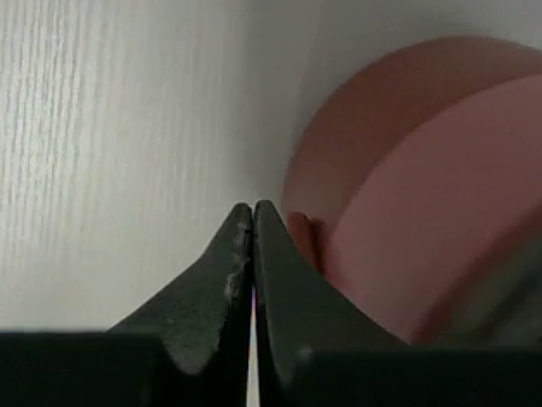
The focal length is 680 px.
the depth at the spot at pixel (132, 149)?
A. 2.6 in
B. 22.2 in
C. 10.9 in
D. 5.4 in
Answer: C
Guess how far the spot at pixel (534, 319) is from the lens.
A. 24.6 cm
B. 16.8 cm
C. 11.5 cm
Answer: C
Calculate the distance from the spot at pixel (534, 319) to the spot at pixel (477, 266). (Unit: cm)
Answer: 1.4 cm
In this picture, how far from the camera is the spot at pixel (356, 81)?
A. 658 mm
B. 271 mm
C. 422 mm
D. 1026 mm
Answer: B
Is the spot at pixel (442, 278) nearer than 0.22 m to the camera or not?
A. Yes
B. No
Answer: A
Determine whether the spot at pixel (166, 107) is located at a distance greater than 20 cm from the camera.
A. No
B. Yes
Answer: B
